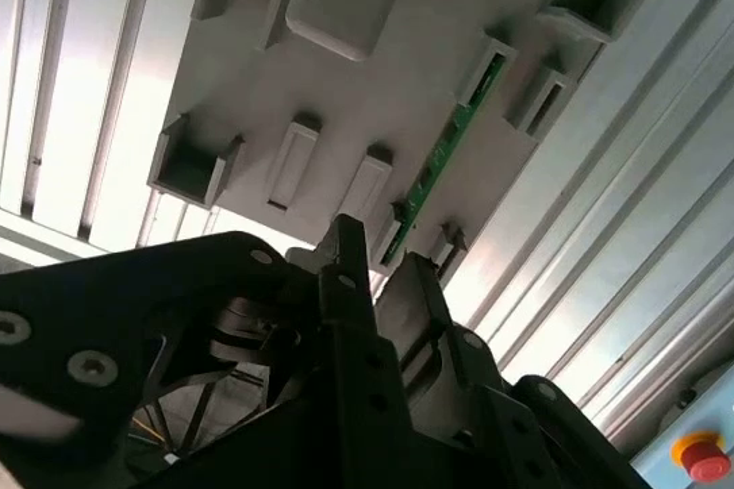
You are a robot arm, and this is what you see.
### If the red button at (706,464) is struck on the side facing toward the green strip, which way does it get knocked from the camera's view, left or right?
right

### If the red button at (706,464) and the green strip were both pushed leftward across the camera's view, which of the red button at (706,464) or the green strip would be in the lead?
the green strip

